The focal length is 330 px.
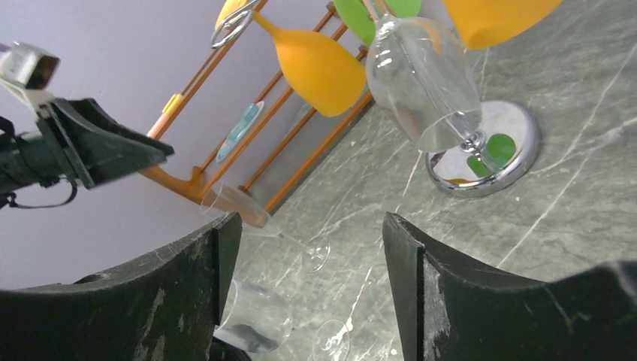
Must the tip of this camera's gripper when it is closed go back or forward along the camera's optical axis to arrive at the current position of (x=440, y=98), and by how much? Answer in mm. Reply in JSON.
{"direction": "forward", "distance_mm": 86}

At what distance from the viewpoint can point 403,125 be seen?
25.8cm

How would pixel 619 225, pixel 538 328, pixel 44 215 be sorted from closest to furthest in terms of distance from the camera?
pixel 538 328
pixel 619 225
pixel 44 215

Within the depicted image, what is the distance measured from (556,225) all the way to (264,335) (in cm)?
32.6

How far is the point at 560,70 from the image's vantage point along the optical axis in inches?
16.33

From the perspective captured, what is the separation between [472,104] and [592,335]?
0.233m

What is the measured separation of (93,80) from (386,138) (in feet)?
2.075

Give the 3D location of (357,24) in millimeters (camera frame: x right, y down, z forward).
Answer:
(41, -190, 399)

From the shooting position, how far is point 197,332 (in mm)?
100

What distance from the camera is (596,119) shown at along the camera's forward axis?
35.1 centimetres

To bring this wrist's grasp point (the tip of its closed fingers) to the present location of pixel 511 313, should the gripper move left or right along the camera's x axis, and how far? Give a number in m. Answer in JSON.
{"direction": "right", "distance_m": 0.034}

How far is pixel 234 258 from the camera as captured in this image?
0.467ft

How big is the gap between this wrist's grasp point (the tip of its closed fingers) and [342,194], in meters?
0.452

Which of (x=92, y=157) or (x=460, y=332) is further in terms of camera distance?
(x=92, y=157)

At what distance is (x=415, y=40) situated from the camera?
21.9 centimetres

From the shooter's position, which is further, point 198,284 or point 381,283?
point 381,283

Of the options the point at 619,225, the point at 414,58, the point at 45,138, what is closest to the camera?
the point at 414,58

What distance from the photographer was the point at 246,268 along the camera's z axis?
2.315 feet

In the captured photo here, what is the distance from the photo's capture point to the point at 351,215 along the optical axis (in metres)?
0.553

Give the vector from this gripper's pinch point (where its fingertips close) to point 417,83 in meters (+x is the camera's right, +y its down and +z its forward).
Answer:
(0.072, -0.087, 0.081)

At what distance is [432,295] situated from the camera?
8.2cm

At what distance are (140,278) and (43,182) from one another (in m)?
0.404

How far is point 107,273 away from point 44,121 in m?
0.361

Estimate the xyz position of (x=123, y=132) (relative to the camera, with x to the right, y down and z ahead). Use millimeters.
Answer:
(-255, -59, 410)

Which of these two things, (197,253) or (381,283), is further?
(381,283)

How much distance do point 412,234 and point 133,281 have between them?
0.081 metres

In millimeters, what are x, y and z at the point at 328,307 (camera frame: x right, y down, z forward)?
(6, 190, 482)
